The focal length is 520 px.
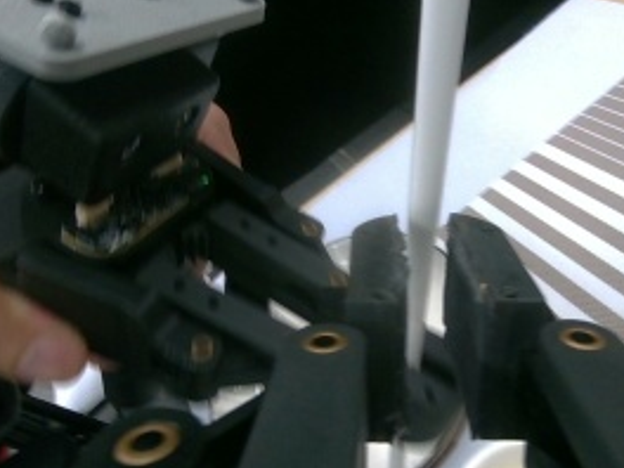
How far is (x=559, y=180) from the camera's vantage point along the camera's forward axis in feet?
1.144

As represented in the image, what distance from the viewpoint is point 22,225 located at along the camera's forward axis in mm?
137

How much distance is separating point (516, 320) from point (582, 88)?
0.397 metres

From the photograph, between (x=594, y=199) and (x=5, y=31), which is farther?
(x=594, y=199)

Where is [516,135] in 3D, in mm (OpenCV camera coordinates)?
(167, -80, 400)

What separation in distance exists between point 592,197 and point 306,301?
0.826 ft

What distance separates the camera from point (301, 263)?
0.538 feet

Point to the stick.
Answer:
(440, 81)

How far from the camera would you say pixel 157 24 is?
0.444 ft

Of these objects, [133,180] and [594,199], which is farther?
[594,199]

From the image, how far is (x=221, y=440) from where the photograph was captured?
0.063 m

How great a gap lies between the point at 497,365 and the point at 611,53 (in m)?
0.433

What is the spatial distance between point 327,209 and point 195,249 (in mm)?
308

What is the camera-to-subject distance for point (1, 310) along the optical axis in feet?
0.437

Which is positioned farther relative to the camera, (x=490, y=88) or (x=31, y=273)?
(x=490, y=88)

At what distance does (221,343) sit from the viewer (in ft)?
0.464

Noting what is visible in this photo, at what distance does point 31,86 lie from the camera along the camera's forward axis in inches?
4.79

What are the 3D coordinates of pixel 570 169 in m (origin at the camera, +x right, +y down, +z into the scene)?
(0.186, -0.047, 0.349)
